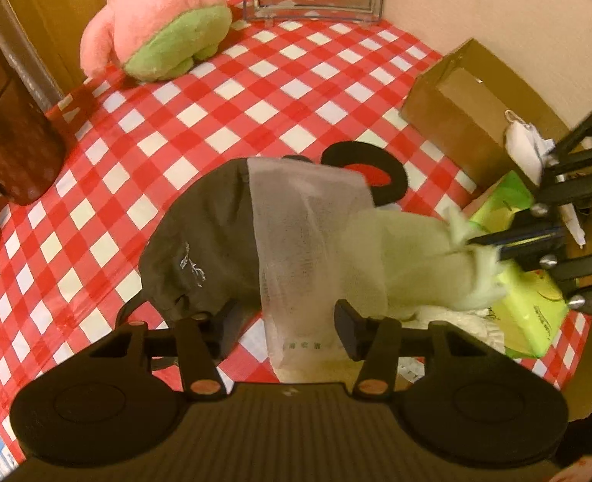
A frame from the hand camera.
I want to know how far the spot at (328, 10) is from the spot at (341, 139).
1) 258 millimetres
2) 171 millimetres
1
Depth-wise, the spot at (169, 241) or the spot at (136, 194): which comes first?
1) the spot at (136, 194)
2) the spot at (169, 241)
2
Say whether the spot at (328, 10) is located less than 200 millimetres from the camera that shot this.
1) No
2) Yes
1
How far away from the viewer does the spot at (341, 139) sit?
1) 283 millimetres
2) 167 millimetres
1
How distant is the spot at (136, 194) from the spot at (119, 213)?
1) 12 millimetres
2) 118 millimetres
3) 26 millimetres
4) 55 millimetres
3
How much distance lies between the spot at (169, 241) and the spot at (453, 137), point to point?
1) 481 millimetres
2) 777 millimetres
3) 298 millimetres
3
